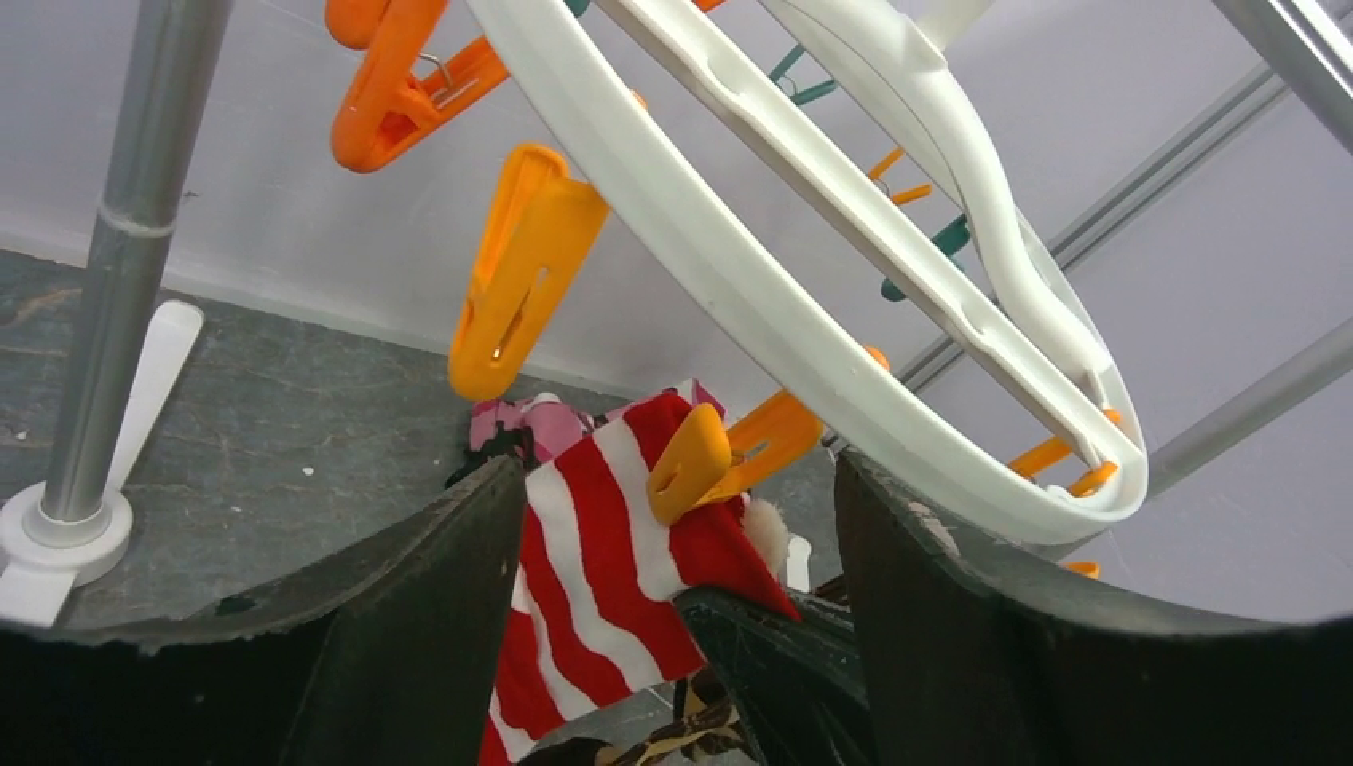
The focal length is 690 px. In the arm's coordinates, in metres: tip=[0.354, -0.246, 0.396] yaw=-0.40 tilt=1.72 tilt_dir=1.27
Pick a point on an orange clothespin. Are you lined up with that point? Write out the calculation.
Orange clothespin: at (717, 461)
Where the gripper would land, going straight down: (678, 471)
Offset right in the image ≈ 0.010 m
Offset up in the image ≈ 0.007 m
Image right, in the arm's axes = (cos(yaw), sin(yaw)) = (cos(-0.40), sin(-0.40)) = (0.921, -0.389)
Image up, in the arm's axes = (-sin(yaw), cos(yaw)) = (0.389, 0.921)
Move = offset right × image right + offset up × image up = 0.010 × (0.921, -0.389) + 0.007 × (0.389, 0.921) = (0.012, 0.003) m
New position = tip + move = (0.354, -0.246) + (0.012, 0.003) = (0.366, -0.243) m
Distance to move = √(0.012² + 0.003²) = 0.012 m
Lined up (within 0.02 m)? 0.012 < 0.02, so yes
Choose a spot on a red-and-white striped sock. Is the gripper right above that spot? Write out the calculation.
Red-and-white striped sock: at (599, 642)
Where the gripper would land, going straight down: (678, 471)
Offset right in the image ≈ 0.023 m (measured in the arm's xy plane; from this camera angle, the point appears left of the landing spot)
Offset up in the image ≈ 0.002 m
Image right, in the arm's axes = (cos(yaw), sin(yaw)) = (cos(-0.40), sin(-0.40)) = (0.921, -0.389)
Image up, in the arm's axes = (-sin(yaw), cos(yaw)) = (0.389, 0.921)
Move = offset right × image right + offset up × image up = 0.023 × (0.921, -0.389) + 0.002 × (0.389, 0.921) = (0.022, -0.007) m
New position = tip + move = (0.354, -0.246) + (0.022, -0.007) = (0.376, -0.253) m
Distance to move = √(0.022² + (-0.007)²) = 0.023 m
Lined up (within 0.02 m)? 0.023 ≥ 0.02, so no
